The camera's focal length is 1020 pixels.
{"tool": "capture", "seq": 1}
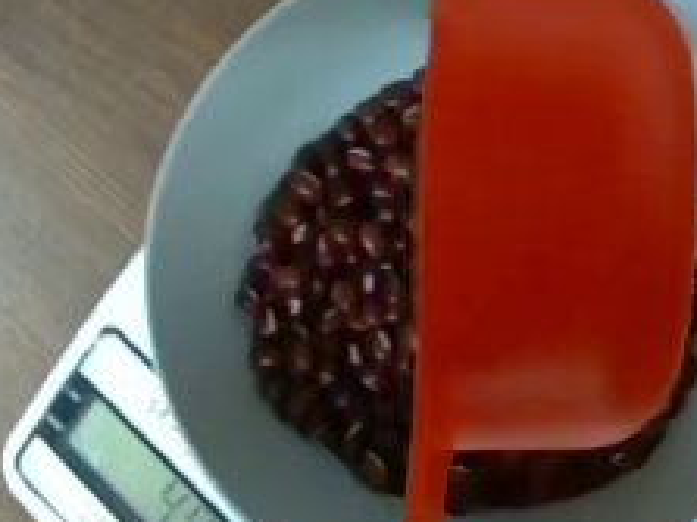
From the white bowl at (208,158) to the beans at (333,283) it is 0.04 m.
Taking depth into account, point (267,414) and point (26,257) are 0.13 m apart.
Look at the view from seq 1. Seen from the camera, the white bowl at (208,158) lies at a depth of 0.20 m.
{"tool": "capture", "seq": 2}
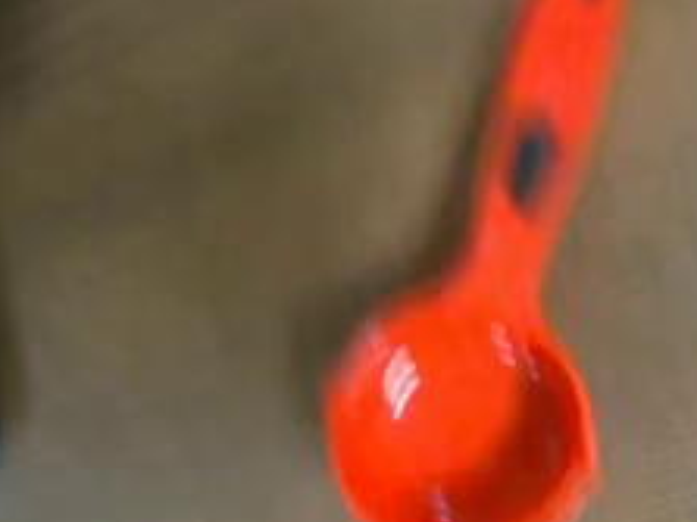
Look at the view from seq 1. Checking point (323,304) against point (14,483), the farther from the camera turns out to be point (14,483).
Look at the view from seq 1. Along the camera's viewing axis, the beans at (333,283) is 0.22 m out.
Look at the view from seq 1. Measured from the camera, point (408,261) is 0.22 m away.
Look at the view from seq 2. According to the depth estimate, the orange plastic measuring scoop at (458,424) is 0.25 m from the camera.
